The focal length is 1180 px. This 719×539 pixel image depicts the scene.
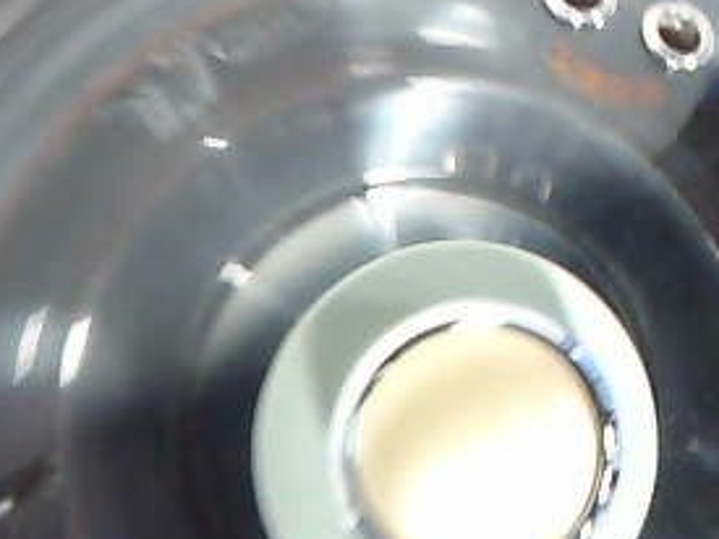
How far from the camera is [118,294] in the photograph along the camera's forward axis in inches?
12.51

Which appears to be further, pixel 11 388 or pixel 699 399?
pixel 699 399

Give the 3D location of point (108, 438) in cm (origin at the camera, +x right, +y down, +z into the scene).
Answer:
(-6.5, 4.4, 32.9)

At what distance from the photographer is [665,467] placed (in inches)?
13.66

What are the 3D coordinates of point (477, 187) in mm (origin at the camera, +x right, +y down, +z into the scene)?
(34, -24, 348)

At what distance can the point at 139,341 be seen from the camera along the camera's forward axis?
33.1cm

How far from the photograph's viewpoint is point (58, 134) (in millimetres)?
260

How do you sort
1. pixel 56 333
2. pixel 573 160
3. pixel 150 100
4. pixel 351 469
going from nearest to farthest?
pixel 351 469 < pixel 150 100 < pixel 56 333 < pixel 573 160

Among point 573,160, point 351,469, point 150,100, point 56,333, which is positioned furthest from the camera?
point 573,160

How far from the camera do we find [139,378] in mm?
334

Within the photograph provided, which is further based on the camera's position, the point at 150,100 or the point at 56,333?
the point at 56,333

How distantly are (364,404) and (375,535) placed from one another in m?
0.02

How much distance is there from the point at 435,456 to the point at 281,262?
0.17 metres

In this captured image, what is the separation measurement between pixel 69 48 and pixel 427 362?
110 millimetres

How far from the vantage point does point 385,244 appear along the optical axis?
0.35 m

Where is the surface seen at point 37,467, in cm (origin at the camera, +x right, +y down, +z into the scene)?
(-2.8, 1.7, 11.1)

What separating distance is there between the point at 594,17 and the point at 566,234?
0.11 meters

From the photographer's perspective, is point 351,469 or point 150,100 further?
point 150,100

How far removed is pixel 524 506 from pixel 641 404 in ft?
0.13

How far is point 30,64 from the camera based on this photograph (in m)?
0.25

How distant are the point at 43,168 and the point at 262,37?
5.5cm

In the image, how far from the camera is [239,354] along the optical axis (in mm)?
345

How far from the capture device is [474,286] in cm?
20.3
